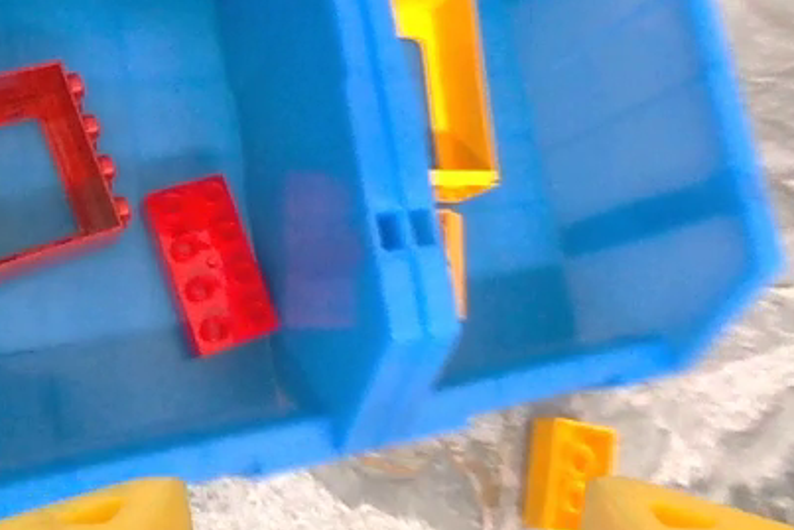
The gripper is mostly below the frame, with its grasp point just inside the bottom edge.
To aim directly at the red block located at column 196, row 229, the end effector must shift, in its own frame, down.
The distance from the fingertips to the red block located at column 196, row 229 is 0.21 m.
